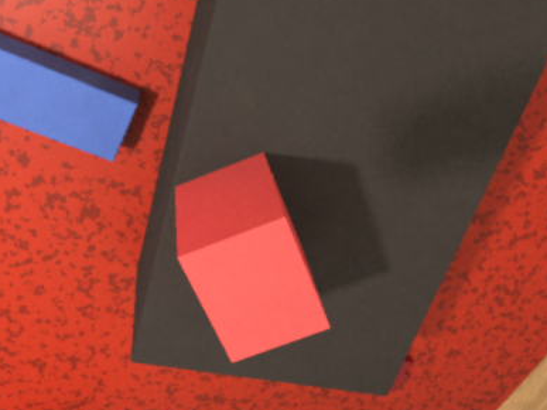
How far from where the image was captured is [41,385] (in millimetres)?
426

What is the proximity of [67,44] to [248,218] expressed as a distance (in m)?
0.156

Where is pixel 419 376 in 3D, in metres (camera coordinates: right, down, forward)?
(0.102, 0.122, 0.471)

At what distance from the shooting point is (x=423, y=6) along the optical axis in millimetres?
254

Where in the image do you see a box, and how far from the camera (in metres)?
(342, 129), 0.274 metres

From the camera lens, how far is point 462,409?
494mm

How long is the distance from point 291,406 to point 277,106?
27.5 cm

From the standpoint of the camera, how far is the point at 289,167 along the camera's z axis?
0.279 meters

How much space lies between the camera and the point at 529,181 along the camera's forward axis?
1.324 ft

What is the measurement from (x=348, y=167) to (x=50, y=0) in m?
0.169

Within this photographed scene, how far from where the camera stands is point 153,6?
31.7cm

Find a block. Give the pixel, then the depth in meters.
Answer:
[246,259], 0.233 meters

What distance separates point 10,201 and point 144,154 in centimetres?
8.3

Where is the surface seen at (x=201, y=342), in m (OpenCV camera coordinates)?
(-0.036, 0.069, 0.320)

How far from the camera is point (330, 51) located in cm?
25.7

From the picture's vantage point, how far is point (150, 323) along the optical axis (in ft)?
1.014
